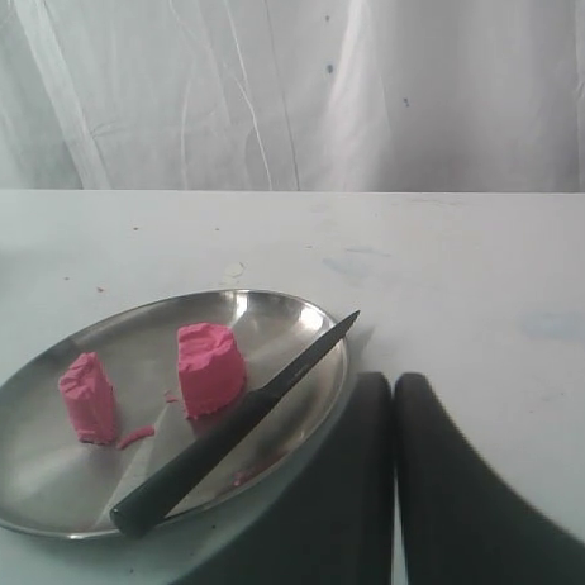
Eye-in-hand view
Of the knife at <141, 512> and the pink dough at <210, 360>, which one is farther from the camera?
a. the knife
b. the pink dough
b.
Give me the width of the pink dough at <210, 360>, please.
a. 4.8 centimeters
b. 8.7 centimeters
a.
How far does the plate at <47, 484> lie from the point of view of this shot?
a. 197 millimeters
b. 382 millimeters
b.
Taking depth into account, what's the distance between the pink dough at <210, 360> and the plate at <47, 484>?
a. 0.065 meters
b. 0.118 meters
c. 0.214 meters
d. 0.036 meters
b.
